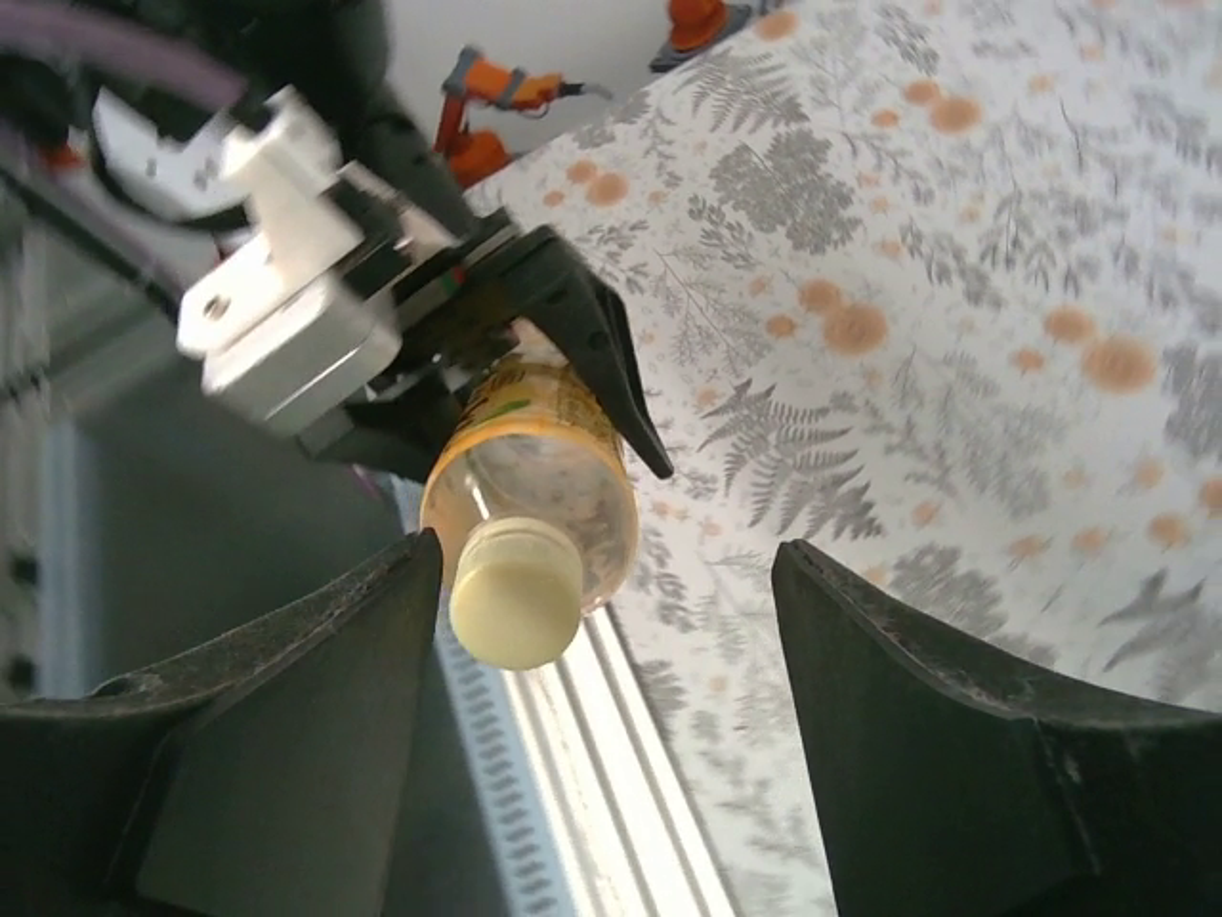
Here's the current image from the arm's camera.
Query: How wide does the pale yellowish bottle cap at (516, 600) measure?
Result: ~2.9 centimetres
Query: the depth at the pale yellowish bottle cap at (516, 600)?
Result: ~16.6 centimetres
